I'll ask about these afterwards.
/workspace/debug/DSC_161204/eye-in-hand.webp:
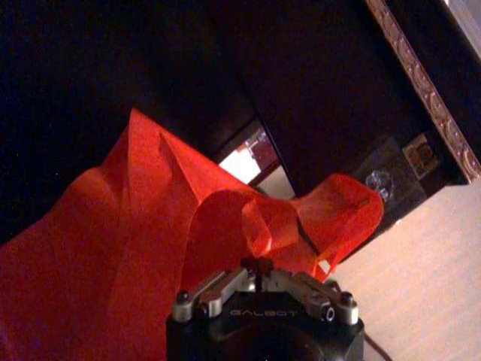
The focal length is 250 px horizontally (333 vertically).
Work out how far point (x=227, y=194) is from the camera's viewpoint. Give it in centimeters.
Around 22.7 centimetres.

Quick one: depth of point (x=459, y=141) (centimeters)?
Around 23.6 centimetres.

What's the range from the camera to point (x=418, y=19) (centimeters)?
Around 26.2 centimetres.

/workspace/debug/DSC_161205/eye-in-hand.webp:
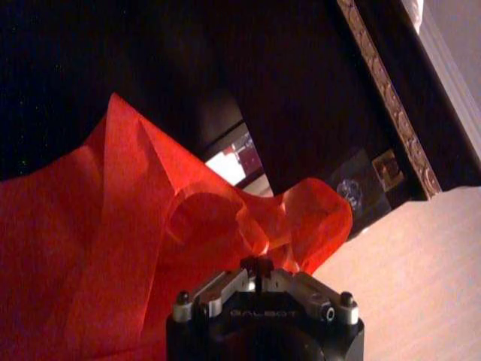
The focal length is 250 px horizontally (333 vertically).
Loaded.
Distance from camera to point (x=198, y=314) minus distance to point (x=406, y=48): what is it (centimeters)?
Around -13.9 centimetres.

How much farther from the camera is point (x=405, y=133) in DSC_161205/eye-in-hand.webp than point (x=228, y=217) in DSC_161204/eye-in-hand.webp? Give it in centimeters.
3.5 centimetres.

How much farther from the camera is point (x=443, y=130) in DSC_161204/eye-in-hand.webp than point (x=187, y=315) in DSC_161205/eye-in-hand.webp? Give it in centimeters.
11.5 centimetres.

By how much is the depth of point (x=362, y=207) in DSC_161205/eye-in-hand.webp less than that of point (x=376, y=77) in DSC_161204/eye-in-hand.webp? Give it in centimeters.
4.4 centimetres.

